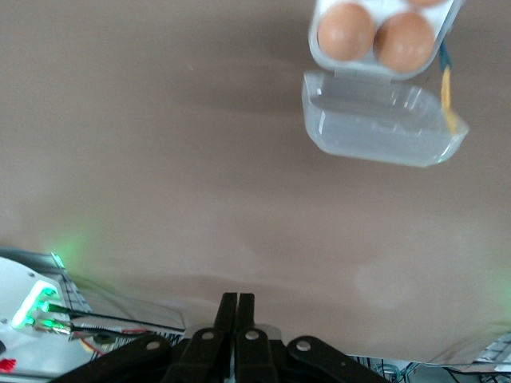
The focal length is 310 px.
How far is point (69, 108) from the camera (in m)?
0.34
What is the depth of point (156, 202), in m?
0.42
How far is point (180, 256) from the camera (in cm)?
49.8
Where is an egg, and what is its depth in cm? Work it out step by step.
Pixel: (346, 29)
Edge pixels: (318, 25), (373, 38)
Span in pixels = sqrt((373 - 318)**2 + (38 - 25)**2) = 57 px
Physical span ~ 4.3 cm
Depth = focal length * physical span / span in pixels = 310 * 4.3 / 57 = 23.4 cm
